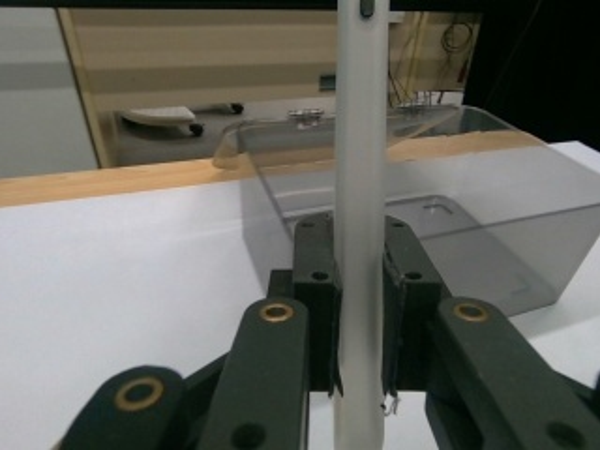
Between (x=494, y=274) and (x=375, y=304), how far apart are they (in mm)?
201

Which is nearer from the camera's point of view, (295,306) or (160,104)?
(295,306)

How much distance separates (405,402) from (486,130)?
249mm

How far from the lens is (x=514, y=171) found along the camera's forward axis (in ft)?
1.12

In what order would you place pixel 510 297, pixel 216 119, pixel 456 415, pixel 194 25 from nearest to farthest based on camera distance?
1. pixel 456 415
2. pixel 510 297
3. pixel 194 25
4. pixel 216 119

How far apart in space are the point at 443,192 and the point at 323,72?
118.2cm

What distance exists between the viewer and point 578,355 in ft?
0.89

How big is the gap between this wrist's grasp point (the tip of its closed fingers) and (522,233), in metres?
0.17

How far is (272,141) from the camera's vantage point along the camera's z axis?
334 millimetres

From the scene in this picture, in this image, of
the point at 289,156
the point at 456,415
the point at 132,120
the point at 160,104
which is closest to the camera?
the point at 456,415

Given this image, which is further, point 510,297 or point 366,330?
point 510,297

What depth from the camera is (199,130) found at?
77.40 inches

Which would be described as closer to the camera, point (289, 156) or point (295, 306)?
point (295, 306)

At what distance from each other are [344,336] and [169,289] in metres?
0.24

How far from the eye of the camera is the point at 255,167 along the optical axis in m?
0.26

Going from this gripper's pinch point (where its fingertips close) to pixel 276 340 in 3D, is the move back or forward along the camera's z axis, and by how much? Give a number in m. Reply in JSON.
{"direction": "back", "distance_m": 0.048}

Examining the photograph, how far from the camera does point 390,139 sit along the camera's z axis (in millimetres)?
373

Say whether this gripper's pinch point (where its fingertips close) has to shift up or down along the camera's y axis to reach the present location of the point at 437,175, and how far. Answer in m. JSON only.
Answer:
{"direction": "up", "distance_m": 0.059}

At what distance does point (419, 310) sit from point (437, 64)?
5.665 feet

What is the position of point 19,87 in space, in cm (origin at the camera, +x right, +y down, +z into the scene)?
(-81.6, -40.2, 119.3)

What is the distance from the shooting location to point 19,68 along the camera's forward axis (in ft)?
3.83

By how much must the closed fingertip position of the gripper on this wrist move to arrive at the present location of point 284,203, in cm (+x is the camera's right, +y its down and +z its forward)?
(-2.7, -2.8, 27.1)

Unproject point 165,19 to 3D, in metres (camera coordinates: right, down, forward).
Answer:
(-0.405, -0.621, 1.233)

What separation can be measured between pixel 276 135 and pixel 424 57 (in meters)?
1.43

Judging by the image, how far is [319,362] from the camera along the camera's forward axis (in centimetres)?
8.0

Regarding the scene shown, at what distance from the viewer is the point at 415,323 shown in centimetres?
7.6

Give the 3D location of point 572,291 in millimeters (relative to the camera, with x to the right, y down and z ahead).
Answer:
(221, 54, 323)
